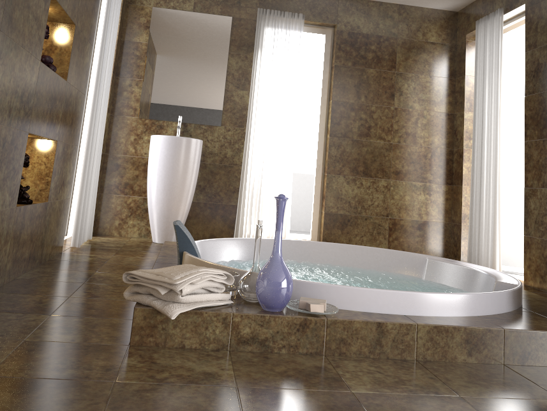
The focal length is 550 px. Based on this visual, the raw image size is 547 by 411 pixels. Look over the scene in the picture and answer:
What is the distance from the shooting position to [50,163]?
10.7 ft

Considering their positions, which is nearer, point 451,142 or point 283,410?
point 283,410

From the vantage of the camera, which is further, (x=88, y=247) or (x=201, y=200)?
(x=201, y=200)

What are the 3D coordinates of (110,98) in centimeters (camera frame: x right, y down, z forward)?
(-147, -95, 489)

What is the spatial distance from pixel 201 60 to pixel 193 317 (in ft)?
11.7

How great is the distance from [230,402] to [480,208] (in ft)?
12.6

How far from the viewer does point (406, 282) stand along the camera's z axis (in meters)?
3.41

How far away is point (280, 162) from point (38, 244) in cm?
252

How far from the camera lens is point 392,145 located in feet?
17.7

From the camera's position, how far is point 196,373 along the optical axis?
69.9 inches

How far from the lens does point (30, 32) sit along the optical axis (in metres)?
2.44

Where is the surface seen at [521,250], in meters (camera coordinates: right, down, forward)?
(2.23, 0.38, 5.18)

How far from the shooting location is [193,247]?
2.83 meters

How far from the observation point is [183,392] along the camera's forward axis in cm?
162

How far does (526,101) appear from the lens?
4.27 m

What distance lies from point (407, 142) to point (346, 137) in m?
0.62

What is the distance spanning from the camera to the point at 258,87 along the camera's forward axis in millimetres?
5166

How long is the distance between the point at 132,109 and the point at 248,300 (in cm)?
331

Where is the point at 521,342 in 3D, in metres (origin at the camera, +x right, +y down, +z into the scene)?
(0.91, 0.49, 2.18)

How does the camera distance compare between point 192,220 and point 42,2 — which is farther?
point 192,220

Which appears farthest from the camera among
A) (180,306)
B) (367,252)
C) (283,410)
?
(367,252)

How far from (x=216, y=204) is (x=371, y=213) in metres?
1.48

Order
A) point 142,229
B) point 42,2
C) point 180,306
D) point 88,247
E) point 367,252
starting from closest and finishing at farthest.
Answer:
1. point 180,306
2. point 42,2
3. point 367,252
4. point 88,247
5. point 142,229
